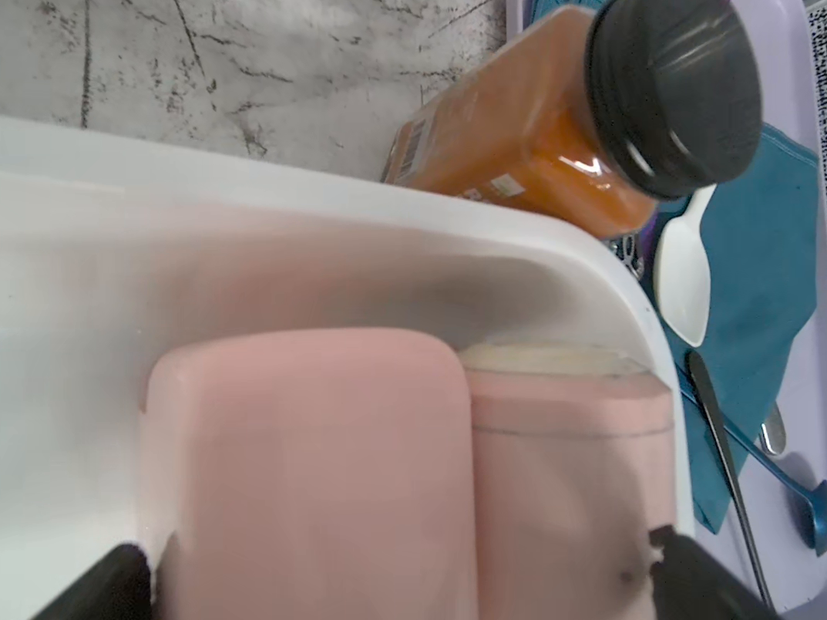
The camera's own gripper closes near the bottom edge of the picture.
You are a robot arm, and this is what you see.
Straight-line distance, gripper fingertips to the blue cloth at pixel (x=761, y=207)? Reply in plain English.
The gap from the gripper tips to the blue cloth at pixel (x=761, y=207) is around 12.4 inches.
